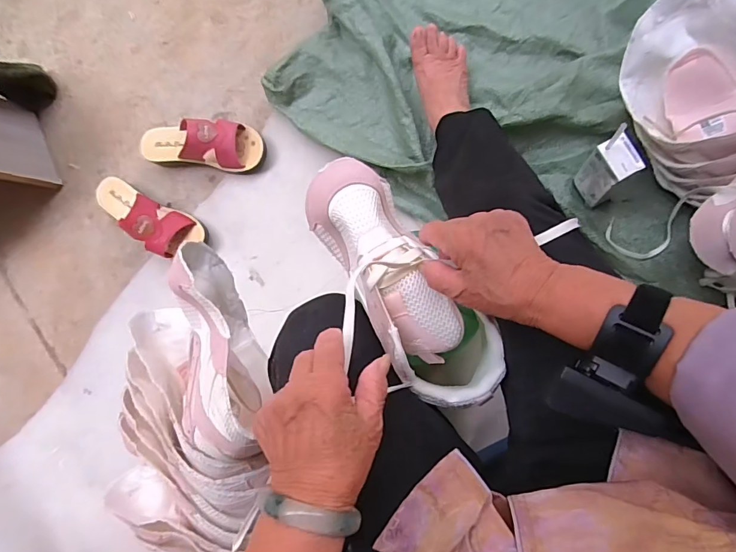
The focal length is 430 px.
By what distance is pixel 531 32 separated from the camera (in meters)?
0.712

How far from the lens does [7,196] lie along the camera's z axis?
0.886 m

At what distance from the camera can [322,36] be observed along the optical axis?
76.7cm

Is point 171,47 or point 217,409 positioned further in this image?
point 171,47

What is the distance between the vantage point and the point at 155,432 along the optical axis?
45.3cm

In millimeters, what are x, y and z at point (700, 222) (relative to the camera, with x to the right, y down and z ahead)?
(435, -69, 543)

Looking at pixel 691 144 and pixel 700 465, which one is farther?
pixel 691 144

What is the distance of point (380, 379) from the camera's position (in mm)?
308

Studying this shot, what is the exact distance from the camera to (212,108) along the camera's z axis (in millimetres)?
841

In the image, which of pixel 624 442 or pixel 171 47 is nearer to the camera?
pixel 624 442

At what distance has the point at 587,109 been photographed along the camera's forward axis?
646 millimetres

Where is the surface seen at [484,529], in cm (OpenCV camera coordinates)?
(6.1, 13.2, 21.2)

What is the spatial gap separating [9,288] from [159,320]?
0.581 meters

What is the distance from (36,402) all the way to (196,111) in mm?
642

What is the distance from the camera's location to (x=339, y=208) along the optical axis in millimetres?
375

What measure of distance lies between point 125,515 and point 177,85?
0.724 m

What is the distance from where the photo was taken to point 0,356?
0.882m

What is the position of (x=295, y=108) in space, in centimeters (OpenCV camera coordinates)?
(-12.1, -28.6, 78.1)

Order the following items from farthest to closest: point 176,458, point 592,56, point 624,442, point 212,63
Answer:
point 212,63
point 592,56
point 176,458
point 624,442

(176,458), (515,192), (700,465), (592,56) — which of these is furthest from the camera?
(592,56)

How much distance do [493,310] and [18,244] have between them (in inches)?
38.25

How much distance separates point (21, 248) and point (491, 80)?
3.062 ft

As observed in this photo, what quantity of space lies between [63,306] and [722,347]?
3.345ft
